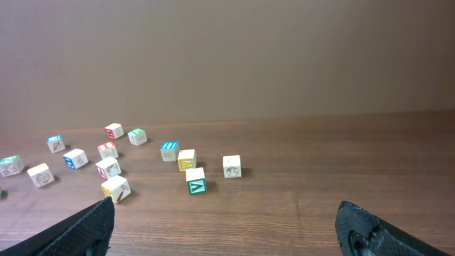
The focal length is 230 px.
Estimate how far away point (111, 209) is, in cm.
9.4
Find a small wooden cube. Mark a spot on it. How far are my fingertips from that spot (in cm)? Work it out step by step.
Where the fingertips would meet: at (224, 212), depth ≈ 9.5 cm
Small wooden cube: at (116, 187), depth ≈ 36.7 cm
Ahead = object depth − fingertip depth = 36.7 − 9.5 = 27.2 cm
Right of the fingertips ≈ -17.4 cm
Down from the fingertips ≈ 6.1 cm
Total distance = √(ahead² + right² + down²) = √(27.2² + (-17.4)² + 6.1²) = 32.9 cm
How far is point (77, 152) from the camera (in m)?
0.487
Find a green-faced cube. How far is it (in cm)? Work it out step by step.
Location: (196, 184)
Edges: (193, 168), (198, 193)
Apparent size = √((198 − 193)² + (193 − 168)²) = 25 px
Physical size ≈ 4.0 cm
Distance from the camera = focal length × physical size ÷ apparent size = 230 × 4.0 ÷ 25 = 36.8 cm
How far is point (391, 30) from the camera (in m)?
0.505
